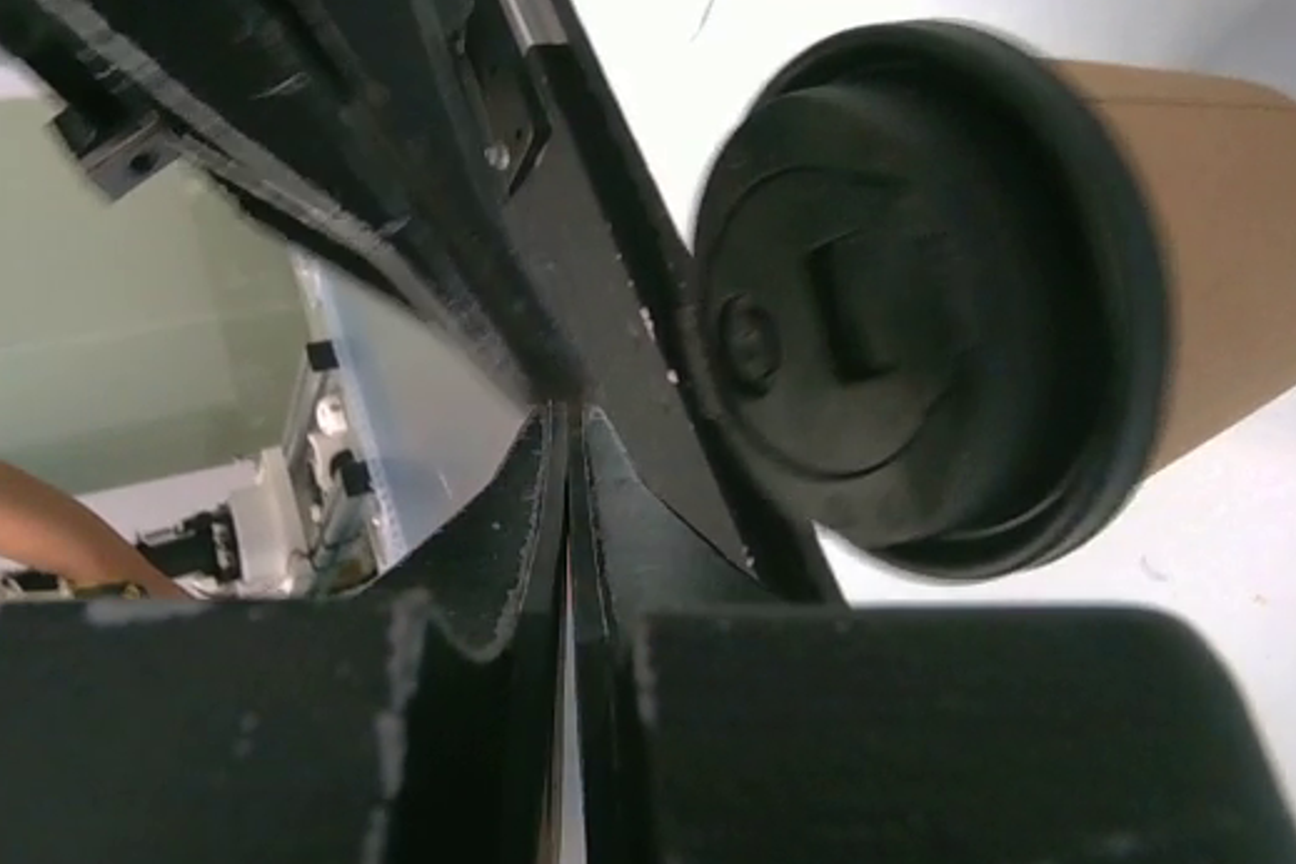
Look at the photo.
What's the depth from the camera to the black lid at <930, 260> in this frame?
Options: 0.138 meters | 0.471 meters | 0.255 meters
0.138 meters
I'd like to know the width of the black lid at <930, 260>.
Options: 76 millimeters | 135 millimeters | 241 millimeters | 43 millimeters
76 millimeters
